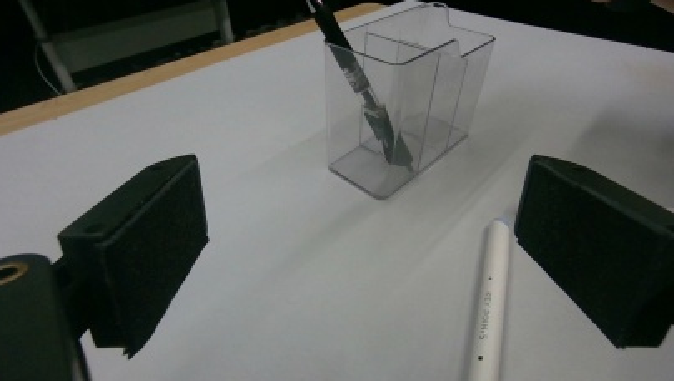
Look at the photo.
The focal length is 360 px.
Q1. Please estimate how far the spot at (84, 5) lies from the white pen at pixel (488, 308). Measure in m.
A1. approx. 2.045 m

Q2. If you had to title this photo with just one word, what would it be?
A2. Stationery

Q3. Is the distance from the camera to the spot at (330, 290) greater than the distance to the spot at (84, 5)? Answer yes or no.
A3. no

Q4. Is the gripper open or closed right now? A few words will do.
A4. It is open.

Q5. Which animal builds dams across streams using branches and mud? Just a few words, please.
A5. The beaver

Q6. Say which is nearer to the lens: the spot at (89, 57) or the white pen at pixel (488, 308).
A6. the white pen at pixel (488, 308)

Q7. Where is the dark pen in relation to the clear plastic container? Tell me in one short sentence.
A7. The dark pen is standing inside the clear plastic container.

Q8. How far does the camera sit from the spot at (503, 132), in m?
A8. approx. 0.332 m

